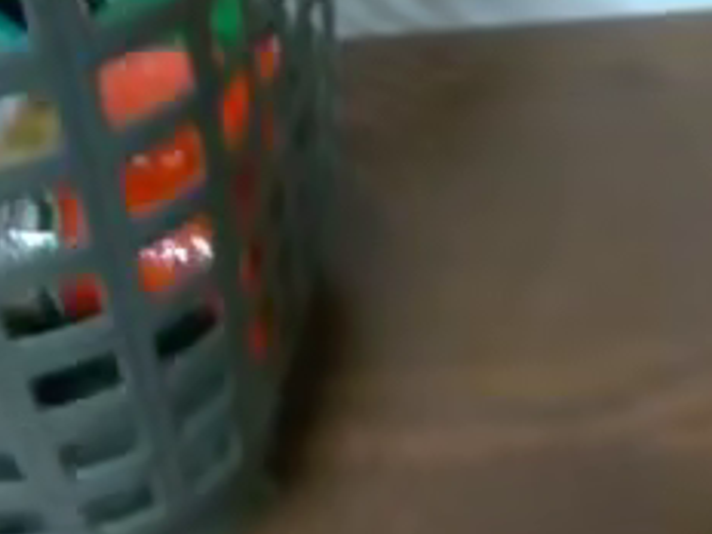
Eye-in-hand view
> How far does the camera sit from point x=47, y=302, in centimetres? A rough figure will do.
Somewhere near 23 centimetres.
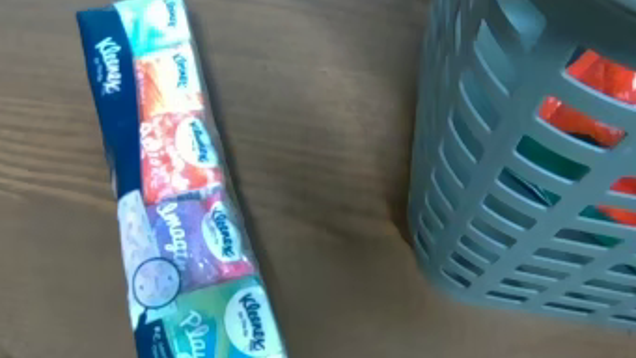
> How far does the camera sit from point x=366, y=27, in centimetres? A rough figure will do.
Somewhere near 49 centimetres.
